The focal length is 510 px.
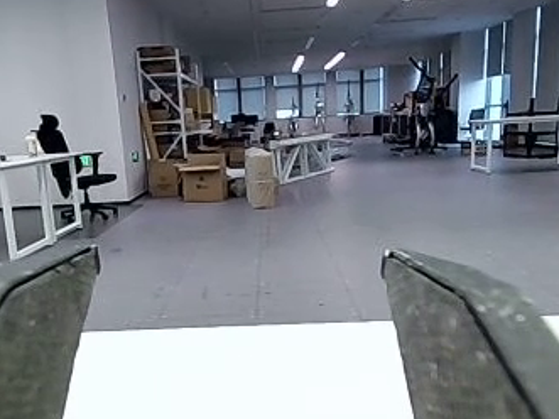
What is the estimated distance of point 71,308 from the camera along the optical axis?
0.273 feet

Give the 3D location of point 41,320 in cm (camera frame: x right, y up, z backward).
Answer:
(-3.5, -1.6, -7.4)

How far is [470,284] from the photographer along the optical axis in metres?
0.073

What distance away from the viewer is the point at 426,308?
3.12 inches

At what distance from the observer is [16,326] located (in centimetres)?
6.7

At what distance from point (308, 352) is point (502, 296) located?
1.244ft

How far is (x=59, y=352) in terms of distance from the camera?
0.260 ft

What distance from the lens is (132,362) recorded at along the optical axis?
424mm

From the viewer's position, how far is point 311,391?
1.215 feet

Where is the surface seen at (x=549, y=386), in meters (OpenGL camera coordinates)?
(0.029, -0.019, -0.056)

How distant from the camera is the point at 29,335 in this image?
2.76 inches

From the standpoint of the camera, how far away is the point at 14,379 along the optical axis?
0.066m

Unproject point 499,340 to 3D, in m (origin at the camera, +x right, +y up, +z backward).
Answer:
(0.026, -0.016, -0.063)
